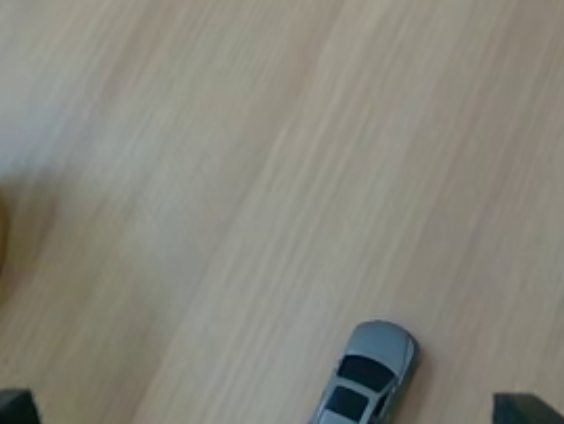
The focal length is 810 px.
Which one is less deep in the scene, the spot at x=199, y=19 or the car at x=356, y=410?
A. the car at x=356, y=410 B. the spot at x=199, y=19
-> A. the car at x=356, y=410
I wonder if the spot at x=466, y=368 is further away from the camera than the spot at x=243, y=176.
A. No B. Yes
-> A. No
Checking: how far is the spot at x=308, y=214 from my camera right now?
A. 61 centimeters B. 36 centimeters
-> B. 36 centimeters
